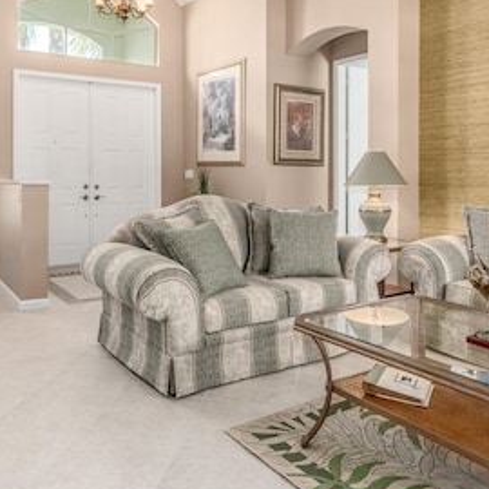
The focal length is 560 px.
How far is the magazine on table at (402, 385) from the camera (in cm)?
226.8
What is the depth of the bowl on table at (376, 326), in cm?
241.6
